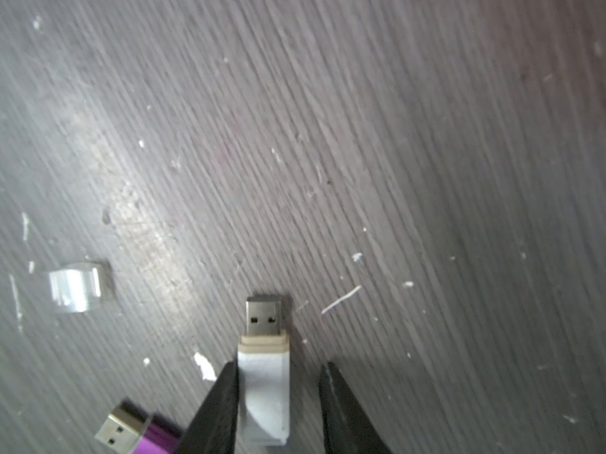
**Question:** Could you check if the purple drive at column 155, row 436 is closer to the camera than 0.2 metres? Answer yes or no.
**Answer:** Yes

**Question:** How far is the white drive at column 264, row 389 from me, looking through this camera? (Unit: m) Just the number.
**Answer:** 0.09

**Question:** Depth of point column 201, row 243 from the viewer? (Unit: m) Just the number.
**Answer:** 0.09

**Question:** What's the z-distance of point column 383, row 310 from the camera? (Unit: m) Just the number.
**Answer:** 0.09

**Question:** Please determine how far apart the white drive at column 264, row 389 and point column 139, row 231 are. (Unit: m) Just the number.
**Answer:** 0.07

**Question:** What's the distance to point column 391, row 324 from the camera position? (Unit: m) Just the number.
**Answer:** 0.09

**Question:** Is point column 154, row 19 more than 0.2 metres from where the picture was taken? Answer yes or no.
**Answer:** No

